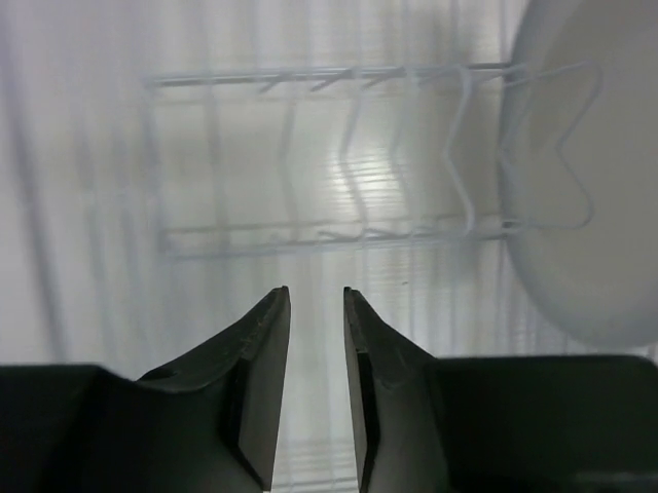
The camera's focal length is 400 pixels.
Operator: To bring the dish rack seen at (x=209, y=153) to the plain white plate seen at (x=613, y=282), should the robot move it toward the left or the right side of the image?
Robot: Right.
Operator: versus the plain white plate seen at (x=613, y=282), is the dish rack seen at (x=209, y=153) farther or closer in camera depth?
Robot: Farther.
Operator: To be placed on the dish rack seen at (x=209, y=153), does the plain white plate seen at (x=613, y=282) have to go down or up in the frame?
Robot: Up.
